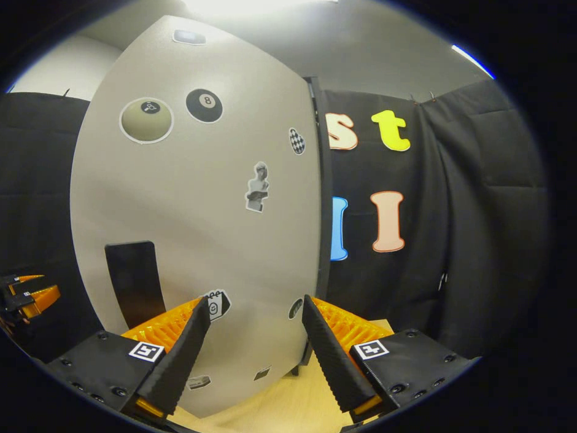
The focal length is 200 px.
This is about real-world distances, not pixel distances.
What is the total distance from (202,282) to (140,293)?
5.9 cm

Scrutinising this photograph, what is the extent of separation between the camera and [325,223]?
0.342 m

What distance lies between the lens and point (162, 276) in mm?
119

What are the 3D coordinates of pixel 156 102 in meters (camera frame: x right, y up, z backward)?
(-0.102, 0.110, -0.106)

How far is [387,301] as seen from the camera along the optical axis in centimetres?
76.2

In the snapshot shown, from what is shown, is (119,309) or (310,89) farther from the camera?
(310,89)

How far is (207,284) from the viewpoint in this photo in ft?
0.509

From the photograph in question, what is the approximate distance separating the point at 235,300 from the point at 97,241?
150 mm

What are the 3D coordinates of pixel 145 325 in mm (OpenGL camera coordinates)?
(-82, -77, -75)

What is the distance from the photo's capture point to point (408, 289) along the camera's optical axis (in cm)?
74.1

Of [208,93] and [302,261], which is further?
[302,261]

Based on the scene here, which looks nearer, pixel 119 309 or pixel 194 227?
pixel 119 309

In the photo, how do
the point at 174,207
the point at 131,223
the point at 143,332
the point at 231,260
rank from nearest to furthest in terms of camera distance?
the point at 143,332 < the point at 131,223 < the point at 174,207 < the point at 231,260

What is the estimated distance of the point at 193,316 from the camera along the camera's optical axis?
102 millimetres

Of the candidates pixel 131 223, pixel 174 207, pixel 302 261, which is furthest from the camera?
pixel 302 261

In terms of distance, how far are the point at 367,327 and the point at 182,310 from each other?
0.126 metres

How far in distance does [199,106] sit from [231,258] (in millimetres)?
172

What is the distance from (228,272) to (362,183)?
2.538 feet

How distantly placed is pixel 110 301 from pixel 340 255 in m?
0.798

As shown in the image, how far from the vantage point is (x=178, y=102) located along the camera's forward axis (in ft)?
0.402

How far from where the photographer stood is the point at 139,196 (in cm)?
10.6

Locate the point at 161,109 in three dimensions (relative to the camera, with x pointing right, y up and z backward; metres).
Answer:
(-0.098, 0.103, -0.111)

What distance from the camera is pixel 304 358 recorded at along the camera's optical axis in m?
0.355
